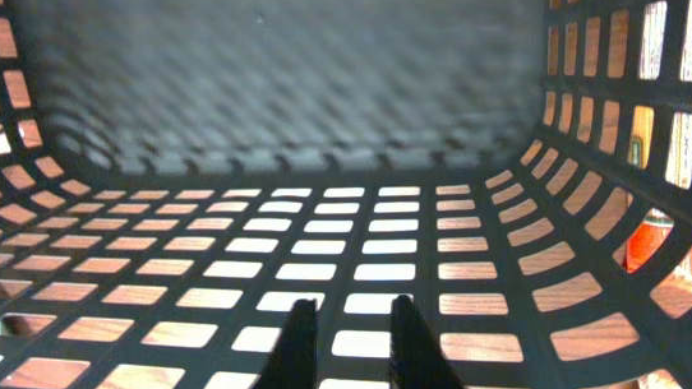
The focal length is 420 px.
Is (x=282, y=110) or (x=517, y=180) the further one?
(x=282, y=110)

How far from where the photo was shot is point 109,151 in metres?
0.330

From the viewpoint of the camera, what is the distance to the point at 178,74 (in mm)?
300

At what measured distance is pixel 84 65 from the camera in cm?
31.2

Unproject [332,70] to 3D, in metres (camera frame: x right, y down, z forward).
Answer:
(-0.009, -0.084, 0.277)

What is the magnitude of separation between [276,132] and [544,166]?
0.179m

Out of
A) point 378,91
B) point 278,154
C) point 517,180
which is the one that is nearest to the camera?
point 517,180

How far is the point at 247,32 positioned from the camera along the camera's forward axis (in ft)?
0.922

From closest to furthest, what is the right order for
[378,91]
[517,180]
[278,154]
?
[517,180]
[378,91]
[278,154]

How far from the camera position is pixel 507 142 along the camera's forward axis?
0.270 metres

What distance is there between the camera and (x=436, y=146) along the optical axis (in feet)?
0.916

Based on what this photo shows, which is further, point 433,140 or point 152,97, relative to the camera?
point 152,97

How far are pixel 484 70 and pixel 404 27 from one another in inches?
2.31

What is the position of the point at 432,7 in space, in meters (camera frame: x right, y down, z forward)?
(0.054, -0.118, 0.254)

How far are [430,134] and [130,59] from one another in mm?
224

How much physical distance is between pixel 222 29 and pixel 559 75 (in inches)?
8.66

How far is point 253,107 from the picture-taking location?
0.296m

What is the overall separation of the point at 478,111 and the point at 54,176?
12.50 inches

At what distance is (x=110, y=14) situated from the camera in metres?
0.297

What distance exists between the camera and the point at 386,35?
26.4 centimetres

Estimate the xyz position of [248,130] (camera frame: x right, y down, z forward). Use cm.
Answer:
(-7.1, -4.6, 30.2)

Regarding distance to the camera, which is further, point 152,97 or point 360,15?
point 152,97

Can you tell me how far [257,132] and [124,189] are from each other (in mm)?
115
